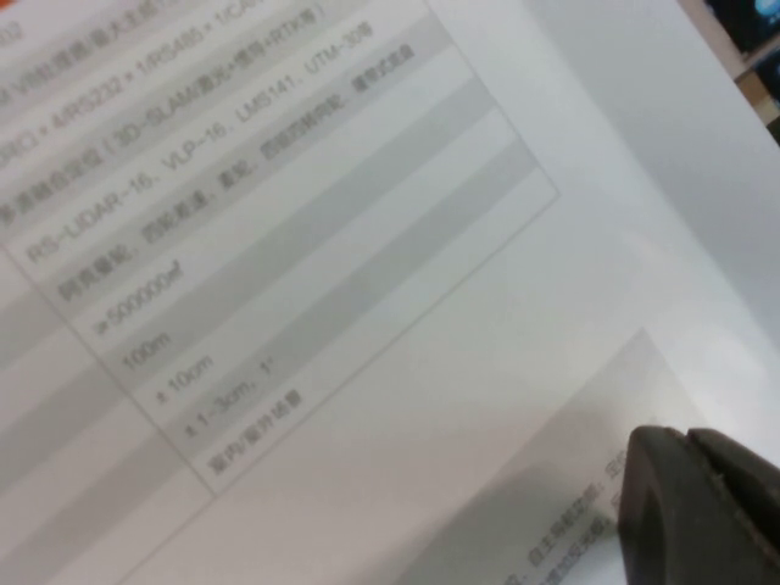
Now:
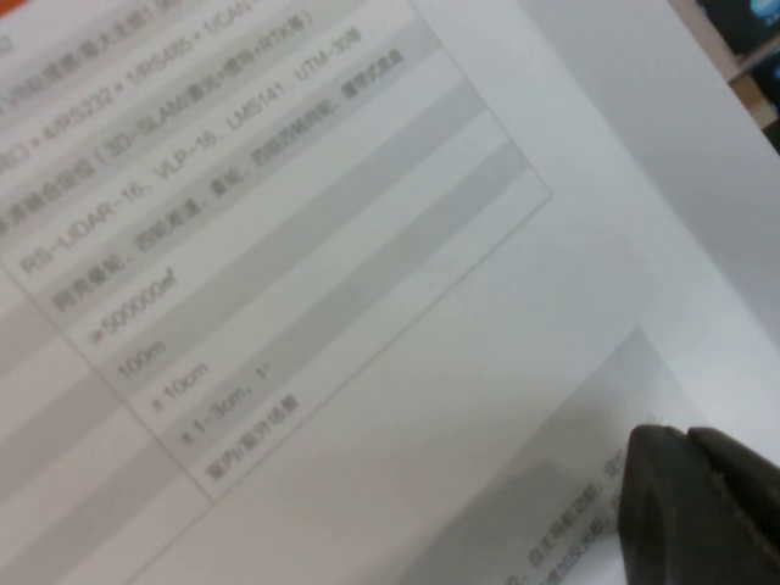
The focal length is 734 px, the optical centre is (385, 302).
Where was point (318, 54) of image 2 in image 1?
[329, 47]
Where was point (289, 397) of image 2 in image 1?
[293, 392]
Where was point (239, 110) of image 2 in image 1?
[249, 102]
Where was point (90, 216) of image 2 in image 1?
[98, 206]
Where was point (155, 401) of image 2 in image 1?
[159, 393]
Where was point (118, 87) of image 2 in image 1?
[128, 76]
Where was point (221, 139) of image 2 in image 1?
[230, 132]
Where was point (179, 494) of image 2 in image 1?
[182, 486]
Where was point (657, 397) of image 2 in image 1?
[660, 400]
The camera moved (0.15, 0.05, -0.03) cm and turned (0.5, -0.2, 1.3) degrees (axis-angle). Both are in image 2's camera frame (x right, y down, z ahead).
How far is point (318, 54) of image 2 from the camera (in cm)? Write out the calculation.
Same point in image 1: (329, 47)
Lens distortion: small
With the camera's turn undone = (329, 47) rotated by (-0.5, 0.2, -1.3) degrees = (326, 56)
Parallax in x = 326 - 318 = 8 px, too small to triangulate
Estimated depth ≈ 13.0 cm
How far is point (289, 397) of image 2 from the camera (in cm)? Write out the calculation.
Same point in image 1: (293, 392)
Lens distortion: small
With the camera's turn undone = (293, 392) rotated by (-0.5, 0.2, -1.3) degrees = (298, 401)
Parallax in x = 298 - 289 = 9 px, too small to triangulate
Estimated depth ≈ 11.9 cm
